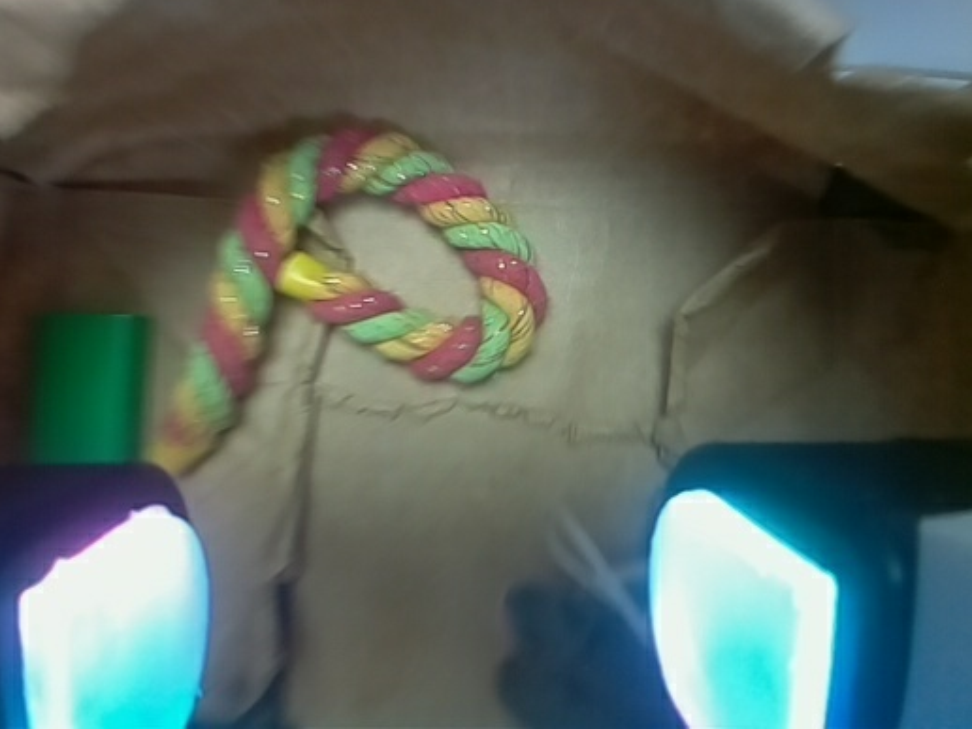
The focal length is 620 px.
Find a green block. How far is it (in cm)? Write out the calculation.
Position in the image: (89, 387)
Edges: (33, 386), (144, 391)
Apparent size = √((144 − 33)² + (391 − 386)²) = 111 px
Physical size ≈ 3.4 cm
Depth = focal length × physical size / apparent size = 620 × 3.4 / 111 = 19.0 cm
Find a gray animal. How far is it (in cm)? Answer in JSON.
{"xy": [577, 654], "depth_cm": 16.9}
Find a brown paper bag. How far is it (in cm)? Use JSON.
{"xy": [454, 51], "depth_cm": 15.2}
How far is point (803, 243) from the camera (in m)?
0.17
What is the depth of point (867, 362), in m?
0.16
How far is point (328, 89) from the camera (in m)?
0.17
